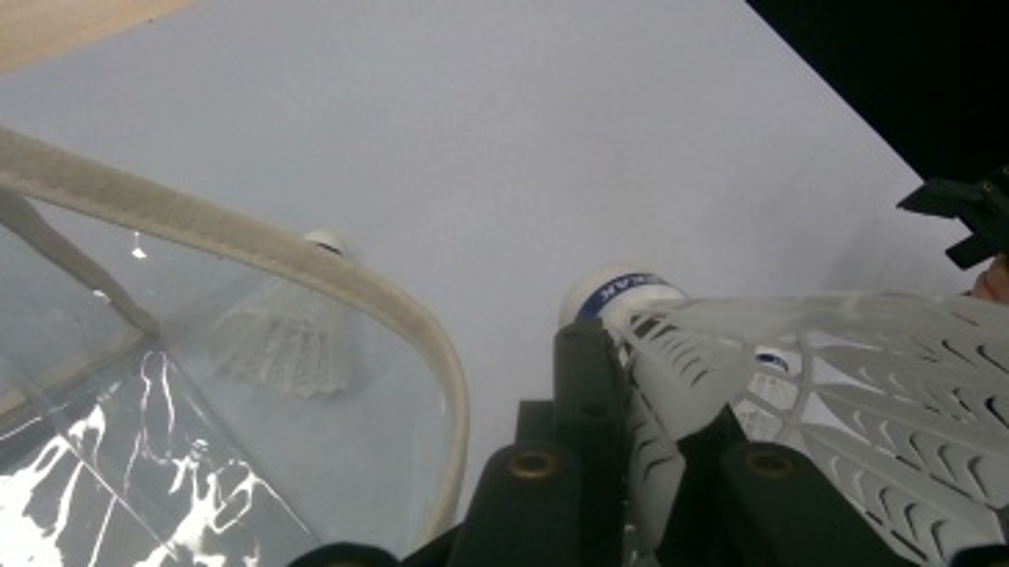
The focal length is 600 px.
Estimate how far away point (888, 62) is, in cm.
56.6
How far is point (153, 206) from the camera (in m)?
0.12
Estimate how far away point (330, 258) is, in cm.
15.1
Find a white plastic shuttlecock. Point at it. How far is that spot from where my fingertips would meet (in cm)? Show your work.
Where the fingertips would meet: pixel (610, 372), depth ≈ 11.4 cm
White plastic shuttlecock: pixel (283, 336), depth ≈ 29.9 cm
Forward = object depth - fingertip depth = 29.9 - 11.4 = 18.5 cm
Right of the fingertips ≈ -14.7 cm
Down from the fingertips ≈ -0.6 cm
Distance = √(forward² + right² + down²) = √(18.5² + (-14.7)² + (-0.6)²) = 23.6 cm
